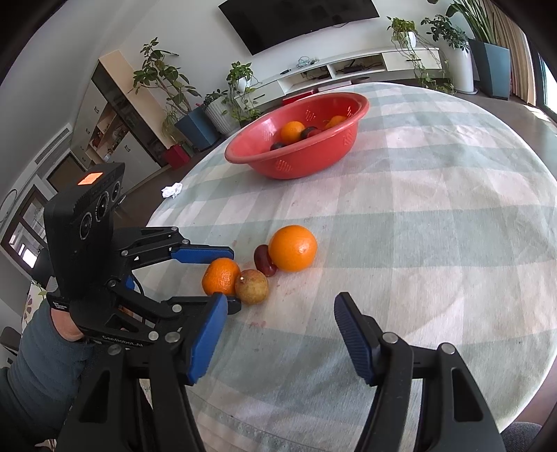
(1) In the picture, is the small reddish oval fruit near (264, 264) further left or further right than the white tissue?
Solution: right
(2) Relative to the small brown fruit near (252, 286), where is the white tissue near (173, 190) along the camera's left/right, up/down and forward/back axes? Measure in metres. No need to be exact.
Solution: 0.21 m to the left, 0.14 m up, 0.25 m forward
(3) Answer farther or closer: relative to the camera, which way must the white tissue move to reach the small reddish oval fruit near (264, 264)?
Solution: closer
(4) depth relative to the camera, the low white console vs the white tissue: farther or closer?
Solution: farther
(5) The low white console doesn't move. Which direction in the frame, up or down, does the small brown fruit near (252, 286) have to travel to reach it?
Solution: up
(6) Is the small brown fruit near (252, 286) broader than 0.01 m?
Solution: yes
